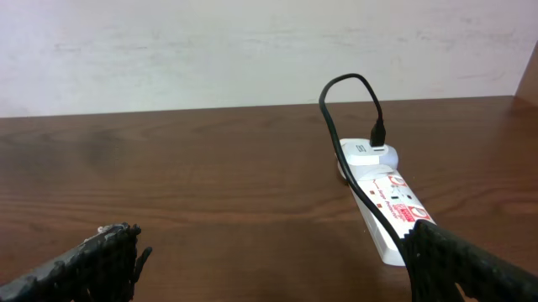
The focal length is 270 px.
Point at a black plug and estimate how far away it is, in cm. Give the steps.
Position in the image: (378, 133)
Endpoints: (377, 120), (377, 146)
Size in the image = 146 - 120 = 26 px
True size ~ 3.3 cm
Depth = focal length * true size / size in the image = 270 * 3.3 / 26 = 34.3 cm
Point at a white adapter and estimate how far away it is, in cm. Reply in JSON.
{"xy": [372, 160], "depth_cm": 32.6}
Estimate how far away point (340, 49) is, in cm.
55.2
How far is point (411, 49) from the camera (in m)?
0.550
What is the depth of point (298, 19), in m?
0.523
